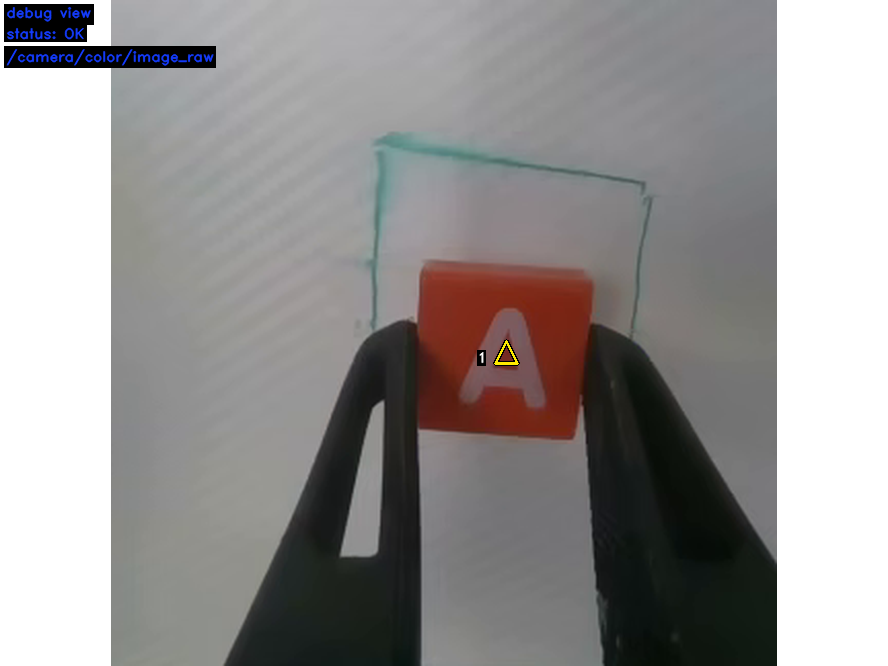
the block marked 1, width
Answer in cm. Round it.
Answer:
3
